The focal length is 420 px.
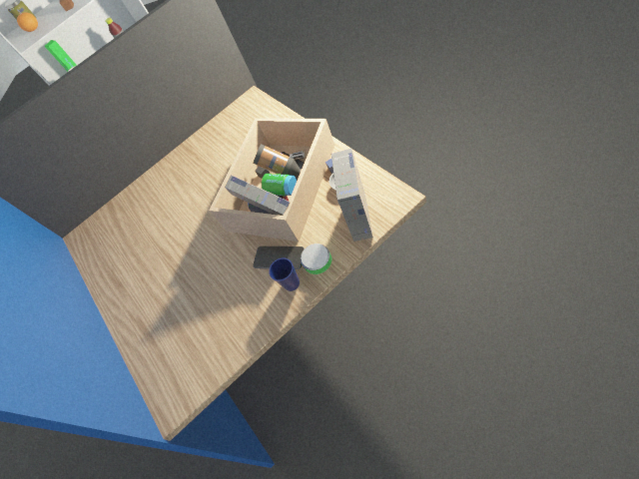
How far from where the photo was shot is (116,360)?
1.15 metres

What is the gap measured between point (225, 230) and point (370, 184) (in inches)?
19.22

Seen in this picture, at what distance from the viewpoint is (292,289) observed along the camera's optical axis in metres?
1.16

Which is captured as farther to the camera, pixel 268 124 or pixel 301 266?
pixel 268 124

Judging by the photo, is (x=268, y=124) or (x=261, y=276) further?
(x=268, y=124)

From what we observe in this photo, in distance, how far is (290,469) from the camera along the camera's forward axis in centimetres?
164.7

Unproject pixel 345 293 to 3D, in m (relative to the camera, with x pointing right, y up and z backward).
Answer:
(0.124, -0.256, -1.972)

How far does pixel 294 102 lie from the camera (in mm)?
2798

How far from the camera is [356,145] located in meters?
2.44

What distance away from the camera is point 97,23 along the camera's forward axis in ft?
6.61

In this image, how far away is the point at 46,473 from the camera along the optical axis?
1912 millimetres

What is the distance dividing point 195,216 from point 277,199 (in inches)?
15.72

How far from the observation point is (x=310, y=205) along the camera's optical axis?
1283 millimetres

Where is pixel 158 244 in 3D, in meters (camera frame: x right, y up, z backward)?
(-0.544, -0.018, -1.394)

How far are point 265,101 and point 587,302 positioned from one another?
1497 mm

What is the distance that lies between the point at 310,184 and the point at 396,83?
5.438 feet

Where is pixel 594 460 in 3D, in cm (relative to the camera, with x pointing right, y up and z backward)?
(91.6, -73.7, -141.6)

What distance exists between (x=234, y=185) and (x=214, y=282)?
12.05 inches

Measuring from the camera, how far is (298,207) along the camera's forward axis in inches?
47.53

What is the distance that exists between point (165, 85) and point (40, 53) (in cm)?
93.1

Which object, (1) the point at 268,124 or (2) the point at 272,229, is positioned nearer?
(2) the point at 272,229
